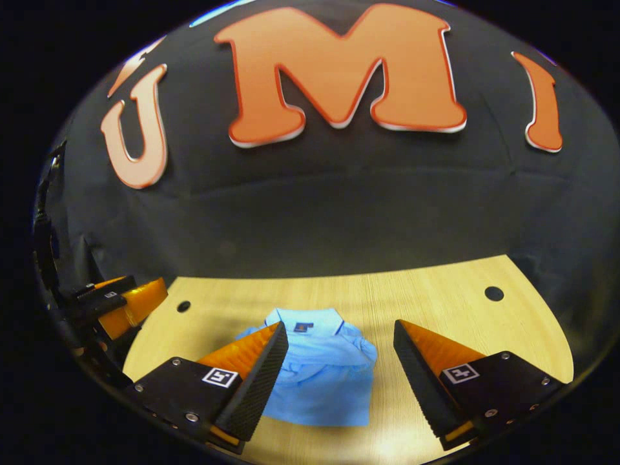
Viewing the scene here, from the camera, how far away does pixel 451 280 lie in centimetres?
40.2

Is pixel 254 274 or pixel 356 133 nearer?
pixel 356 133

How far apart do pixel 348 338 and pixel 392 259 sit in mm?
233

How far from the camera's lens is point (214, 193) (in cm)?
36.1

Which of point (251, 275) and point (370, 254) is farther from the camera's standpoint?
point (251, 275)

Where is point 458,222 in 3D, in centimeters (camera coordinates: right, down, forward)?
(30.6, -2.6, 34.9)

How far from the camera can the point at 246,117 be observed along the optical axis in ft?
0.83

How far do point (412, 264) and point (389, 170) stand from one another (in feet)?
0.96

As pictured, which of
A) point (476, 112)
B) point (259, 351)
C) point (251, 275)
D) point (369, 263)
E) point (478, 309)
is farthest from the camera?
point (251, 275)

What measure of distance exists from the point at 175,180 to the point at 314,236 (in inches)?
12.74

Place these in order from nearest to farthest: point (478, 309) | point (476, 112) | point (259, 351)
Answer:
point (259, 351) → point (476, 112) → point (478, 309)

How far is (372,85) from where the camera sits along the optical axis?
0.20 metres

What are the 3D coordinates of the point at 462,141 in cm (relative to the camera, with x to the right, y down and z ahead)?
(24.0, -17.3, 23.4)

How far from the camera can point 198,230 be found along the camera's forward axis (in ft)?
1.44

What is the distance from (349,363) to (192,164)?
0.49 m

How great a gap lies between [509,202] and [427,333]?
0.43 m

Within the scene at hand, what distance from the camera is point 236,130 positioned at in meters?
0.27

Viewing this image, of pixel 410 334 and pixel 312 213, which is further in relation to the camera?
pixel 312 213

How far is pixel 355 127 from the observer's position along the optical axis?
0.26 m

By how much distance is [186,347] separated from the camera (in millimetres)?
360

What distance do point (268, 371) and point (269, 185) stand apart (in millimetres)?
313

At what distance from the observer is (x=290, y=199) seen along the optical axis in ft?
1.18

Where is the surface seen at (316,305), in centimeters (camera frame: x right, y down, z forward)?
(1.1, 18.8, 44.6)
